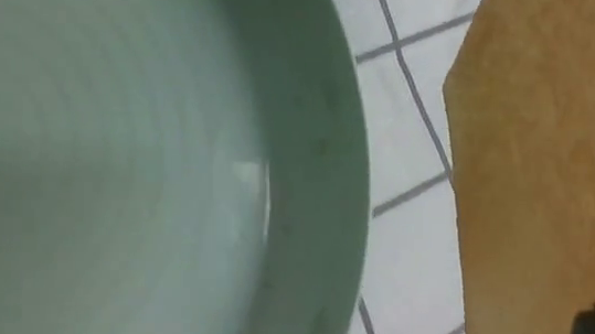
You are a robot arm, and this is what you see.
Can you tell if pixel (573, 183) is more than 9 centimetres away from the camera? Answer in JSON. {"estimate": true}
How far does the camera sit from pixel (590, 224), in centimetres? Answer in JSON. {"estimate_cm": 12.1}
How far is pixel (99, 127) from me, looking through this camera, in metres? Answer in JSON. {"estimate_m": 0.224}
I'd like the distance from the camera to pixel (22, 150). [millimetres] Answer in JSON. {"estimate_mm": 212}
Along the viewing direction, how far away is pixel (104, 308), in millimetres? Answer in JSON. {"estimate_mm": 216}
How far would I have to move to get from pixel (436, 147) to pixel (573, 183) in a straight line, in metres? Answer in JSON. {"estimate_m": 0.166}
